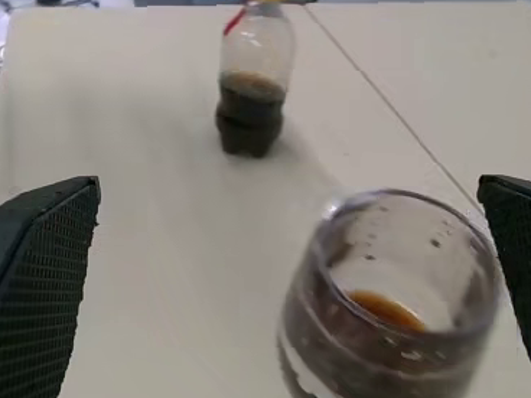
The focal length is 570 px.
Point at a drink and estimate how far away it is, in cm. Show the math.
Pixel: (250, 118)
Edges: (217, 110), (281, 117)
Apparent size = √((281 − 217)² + (117 − 110)²) = 64 px
Real size ≈ 5.4 cm
Distance from the camera = focal length × real size / apparent size = 570 × 5.4 / 64 = 48.1 cm
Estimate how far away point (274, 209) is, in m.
0.432
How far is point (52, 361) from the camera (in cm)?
7.7
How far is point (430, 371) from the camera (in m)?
0.165
